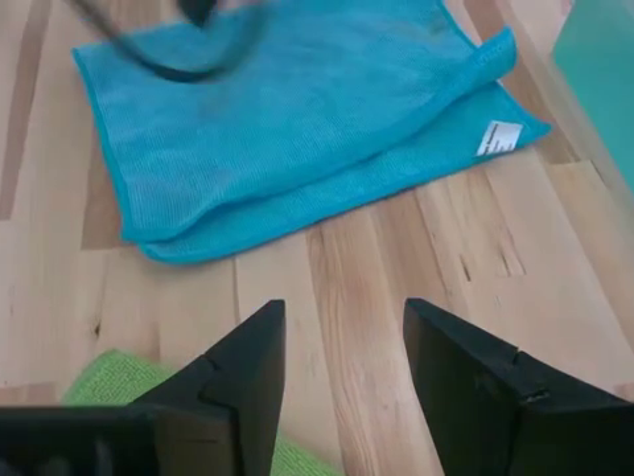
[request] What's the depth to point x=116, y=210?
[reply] 260 mm.
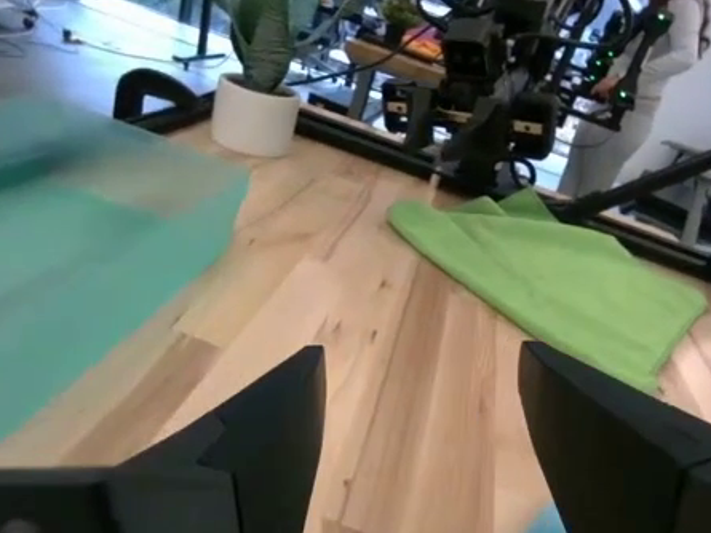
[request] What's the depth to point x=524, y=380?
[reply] 102 mm.
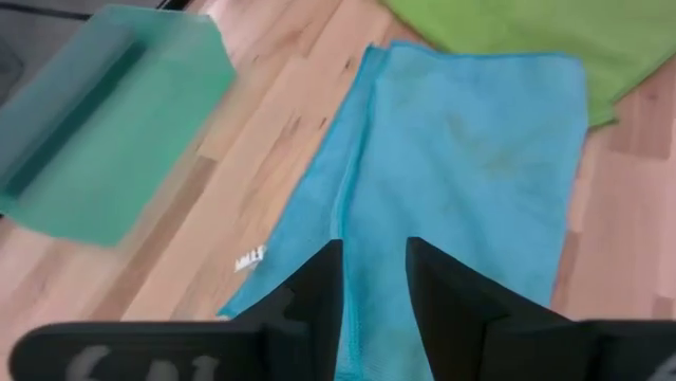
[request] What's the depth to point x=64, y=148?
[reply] 407 mm.
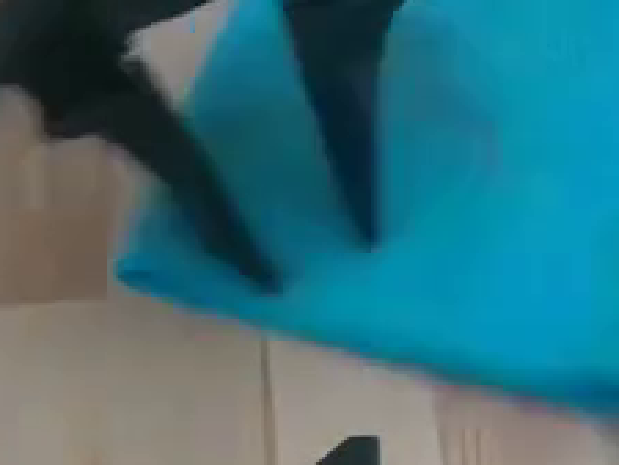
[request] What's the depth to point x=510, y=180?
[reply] 276 mm.
